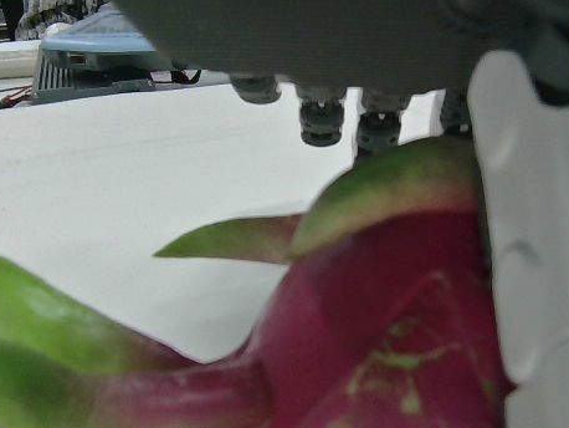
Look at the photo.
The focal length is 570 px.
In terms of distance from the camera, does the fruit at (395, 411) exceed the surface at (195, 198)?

no

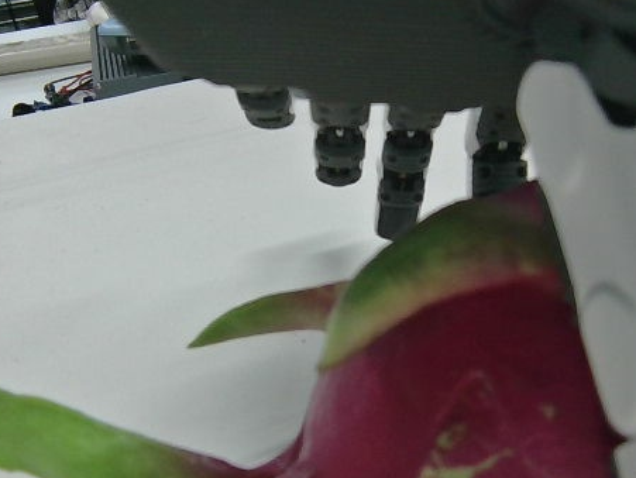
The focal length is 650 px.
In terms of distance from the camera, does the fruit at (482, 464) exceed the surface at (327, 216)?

no

